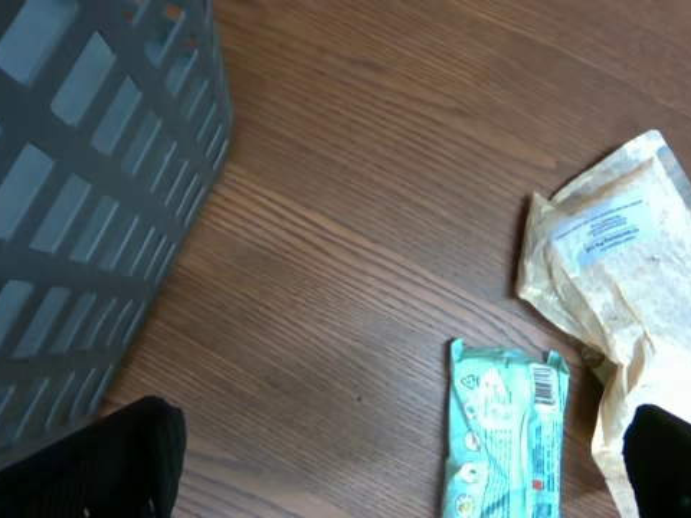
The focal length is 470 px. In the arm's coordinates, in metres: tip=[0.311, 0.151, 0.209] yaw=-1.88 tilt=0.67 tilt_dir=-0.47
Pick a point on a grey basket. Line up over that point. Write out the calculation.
Grey basket: at (85, 102)
Going straight down, the gripper lands at: (356, 377)
Gap right in the image ≈ -0.090 m
Gap up in the image ≈ 0.087 m
Image right, in the arm's axes = (cos(yaw), sin(yaw)) = (cos(-1.88), sin(-1.88)) = (-0.304, -0.953)
Image up, in the arm's axes = (-sin(yaw), cos(yaw)) = (0.953, -0.304)
Move = gap right × image right + gap up × image up = -0.090 × (-0.304, -0.953) + 0.087 × (0.953, -0.304) = (0.110, 0.059) m
New position = tip + move = (0.311, 0.151) + (0.110, 0.059) = (0.421, 0.210) m
Length of the move = √(0.110² + 0.059²) = 0.125 m
Lined up before moving (within 0.02 m)? 0.125 ≥ 0.02, so no
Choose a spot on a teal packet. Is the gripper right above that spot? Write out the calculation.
Teal packet: at (507, 397)
Going straight down, the gripper lands at: (356, 377)
Gap right in the image ≈ 0.094 m
Gap up in the image ≈ -0.011 m
Image right, in the arm's axes = (cos(yaw), sin(yaw)) = (cos(-1.88), sin(-1.88)) = (-0.304, -0.953)
Image up, in the arm's axes = (-sin(yaw), cos(yaw)) = (0.953, -0.304)
Move = gap right × image right + gap up × image up = 0.094 × (-0.304, -0.953) + (-0.011) × (0.953, -0.304) = (-0.039, -0.086) m
New position = tip + move = (0.311, 0.151) + (-0.039, -0.086) = (0.272, 0.065) m
Length of the move = √((-0.039)² + (-0.086)²) = 0.094 m
Lined up (within 0.02 m)? 0.094 ≥ 0.02, so no
